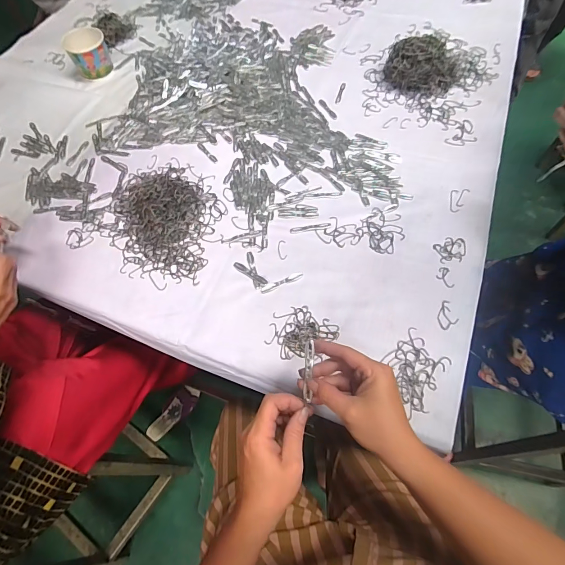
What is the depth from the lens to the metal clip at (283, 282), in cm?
55.2
